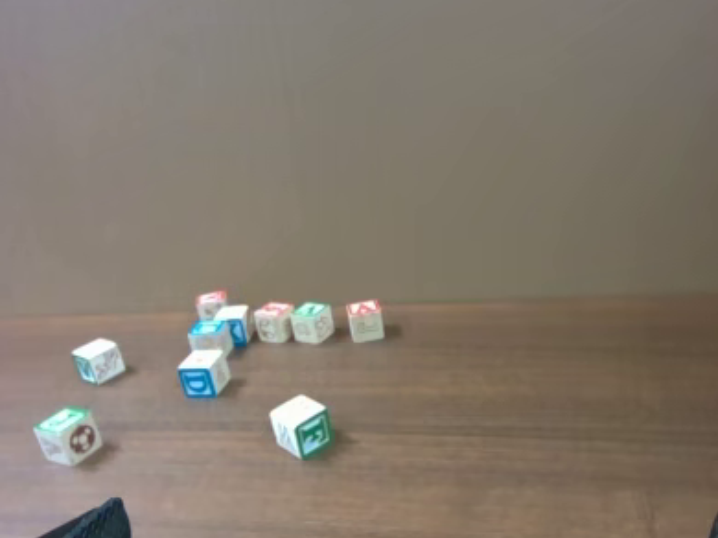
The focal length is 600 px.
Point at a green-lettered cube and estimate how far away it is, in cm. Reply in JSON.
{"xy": [302, 428], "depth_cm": 41.3}
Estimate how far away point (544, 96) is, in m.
0.537
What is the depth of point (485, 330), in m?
0.569
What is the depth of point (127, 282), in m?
0.687
